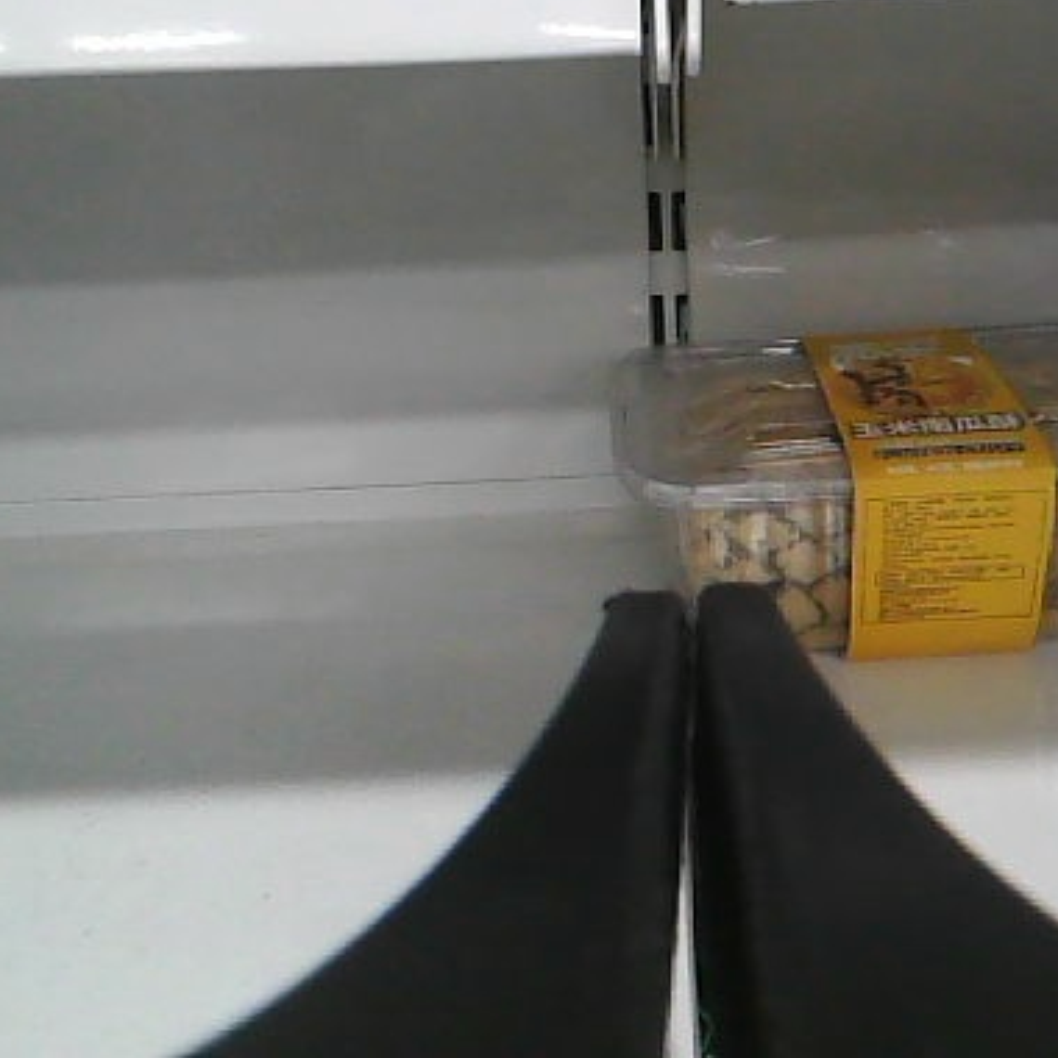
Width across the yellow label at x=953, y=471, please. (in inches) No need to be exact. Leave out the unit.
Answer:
3
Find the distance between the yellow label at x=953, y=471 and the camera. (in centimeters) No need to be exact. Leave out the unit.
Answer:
49
